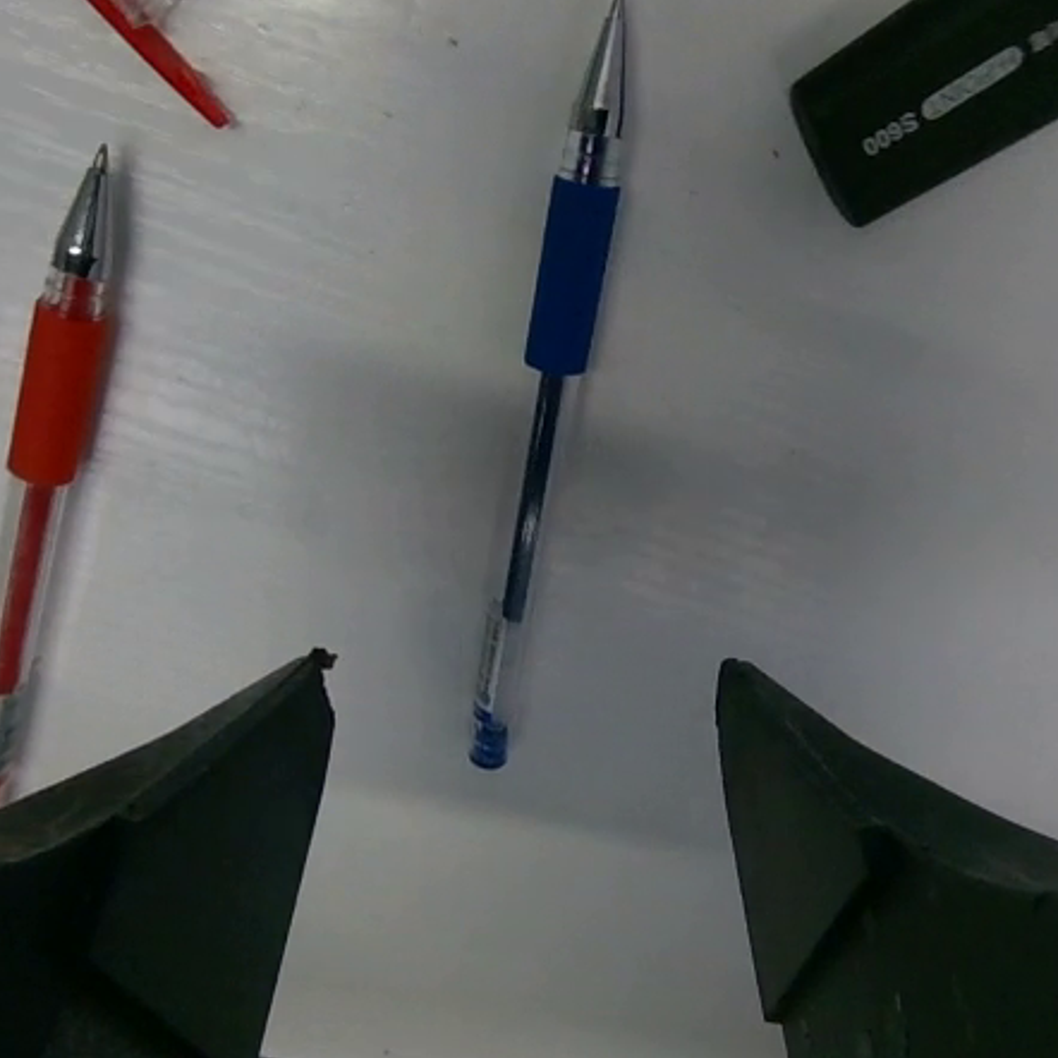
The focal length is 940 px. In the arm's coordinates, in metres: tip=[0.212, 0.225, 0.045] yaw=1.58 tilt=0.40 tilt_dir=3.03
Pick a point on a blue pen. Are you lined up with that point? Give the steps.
Blue pen: at (549, 400)
Spot straight below the gripper: (518, 589)
Offset right in the image ≈ 0.005 m
Offset up in the image ≈ 0.037 m
Image right, in the arm's axes = (cos(yaw), sin(yaw)) = (cos(1.58), sin(1.58)) = (-0.009, 1.000)
Image up, in the arm's axes = (-sin(yaw), cos(yaw)) = (-1.000, -0.009)
Move = offset right × image right + offset up × image up = 0.005 × (-0.009, 1.000) + 0.037 × (-1.000, -0.009) = (-0.037, 0.005) m
New position = tip + move = (0.212, 0.225) + (-0.037, 0.005) = (0.175, 0.230) m
Length of the move = √((-0.037)² + 0.005²) = 0.037 m
Lined up (within 0.02 m)? 0.037 ≥ 0.02, so no
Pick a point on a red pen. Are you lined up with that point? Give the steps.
Red pen: at (34, 472)
Spot straight below the gripper: (518, 589)
Offset right in the image ≈ -0.079 m
Offset up in the image ≈ 0.029 m
Image right, in the arm's axes = (cos(yaw), sin(yaw)) = (cos(1.58), sin(1.58)) = (-0.009, 1.000)
Image up, in the arm's axes = (-sin(yaw), cos(yaw)) = (-1.000, -0.009)
Move = offset right × image right + offset up × image up = -0.079 × (-0.009, 1.000) + 0.029 × (-1.000, -0.009) = (-0.028, -0.079) m
New position = tip + move = (0.212, 0.225) + (-0.028, -0.079) = (0.184, 0.146) m
Length of the move = √((-0.028)² + (-0.079)²) = 0.084 m
Lined up (within 0.02 m)? 0.084 ≥ 0.02, so no
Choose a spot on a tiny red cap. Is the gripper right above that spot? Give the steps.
Tiny red cap: at (154, 46)
Spot straight below the gripper: (518, 589)
Offset right in the image ≈ -0.049 m
Offset up in the image ≈ 0.090 m
Image right, in the arm's axes = (cos(yaw), sin(yaw)) = (cos(1.58), sin(1.58)) = (-0.009, 1.000)
Image up, in the arm's axes = (-sin(yaw), cos(yaw)) = (-1.000, -0.009)
Move = offset right × image right + offset up × image up = -0.049 × (-0.009, 1.000) + 0.090 × (-1.000, -0.009) = (-0.090, -0.050) m
New position = tip + move = (0.212, 0.225) + (-0.090, -0.050) = (0.122, 0.175) m
Length of the move = √((-0.090)² + (-0.050)²) = 0.103 m
Lined up (within 0.02 m)? 0.103 ≥ 0.02, so no
